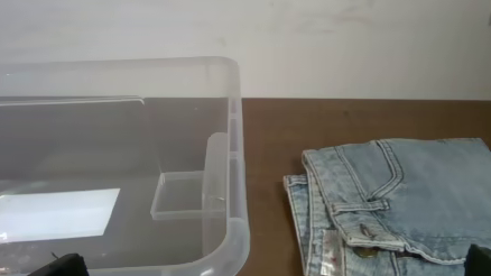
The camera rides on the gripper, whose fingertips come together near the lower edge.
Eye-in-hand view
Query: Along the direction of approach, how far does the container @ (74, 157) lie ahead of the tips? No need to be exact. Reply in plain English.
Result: Around 0.29 m to go.
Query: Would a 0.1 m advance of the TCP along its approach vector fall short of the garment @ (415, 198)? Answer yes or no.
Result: yes
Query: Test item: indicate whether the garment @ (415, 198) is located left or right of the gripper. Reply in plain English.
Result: From what I can see, right.
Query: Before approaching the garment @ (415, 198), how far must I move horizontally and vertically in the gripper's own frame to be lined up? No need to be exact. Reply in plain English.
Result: The in-plane displacement from the gripper axis to the garment @ (415, 198) amounts to 0.14 m to the right and 0.11 m down.
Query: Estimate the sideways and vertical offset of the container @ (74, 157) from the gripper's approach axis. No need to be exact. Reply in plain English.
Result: Move the gripper 0.21 m to the left and 0.11 m down.
